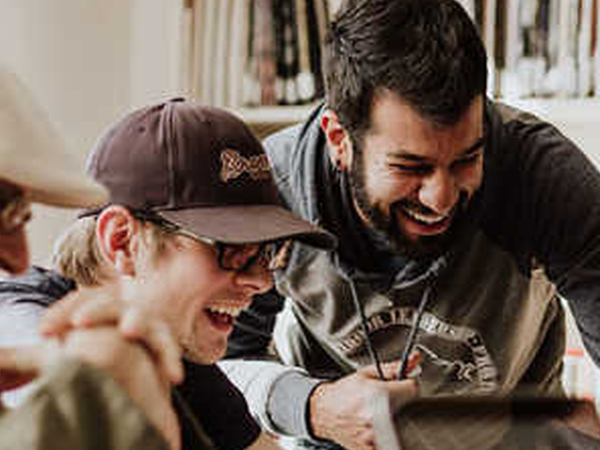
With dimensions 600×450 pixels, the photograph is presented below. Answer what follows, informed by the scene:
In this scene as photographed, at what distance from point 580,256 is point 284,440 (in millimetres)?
682

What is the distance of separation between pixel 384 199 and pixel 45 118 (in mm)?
972

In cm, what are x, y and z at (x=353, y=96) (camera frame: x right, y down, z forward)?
(7, -18, 203)

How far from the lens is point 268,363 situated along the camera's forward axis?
216 cm

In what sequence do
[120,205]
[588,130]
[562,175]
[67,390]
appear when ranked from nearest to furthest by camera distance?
[67,390] < [120,205] < [562,175] < [588,130]

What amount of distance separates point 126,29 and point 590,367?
4.33 ft

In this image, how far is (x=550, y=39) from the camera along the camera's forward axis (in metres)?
3.15

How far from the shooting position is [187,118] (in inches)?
67.7

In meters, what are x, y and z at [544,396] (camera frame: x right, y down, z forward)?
(0.20, 0.14, 1.22)

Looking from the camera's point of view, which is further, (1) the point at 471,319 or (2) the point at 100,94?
(2) the point at 100,94

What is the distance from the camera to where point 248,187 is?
1.72 m

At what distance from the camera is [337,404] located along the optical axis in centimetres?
190

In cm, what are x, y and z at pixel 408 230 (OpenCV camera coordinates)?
(15, 1, 206)

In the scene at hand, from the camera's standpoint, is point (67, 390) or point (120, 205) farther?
point (120, 205)

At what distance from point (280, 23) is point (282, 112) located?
8.5 inches

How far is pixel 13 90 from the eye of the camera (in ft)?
3.50

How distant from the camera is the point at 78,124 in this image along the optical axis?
125 inches

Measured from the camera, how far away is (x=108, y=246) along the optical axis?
1.71 metres

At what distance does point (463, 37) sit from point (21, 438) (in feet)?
4.00

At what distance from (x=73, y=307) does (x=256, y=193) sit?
728 millimetres

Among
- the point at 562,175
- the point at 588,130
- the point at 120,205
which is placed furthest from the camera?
the point at 588,130

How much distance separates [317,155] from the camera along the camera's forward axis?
217 cm

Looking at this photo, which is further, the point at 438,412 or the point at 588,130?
the point at 588,130
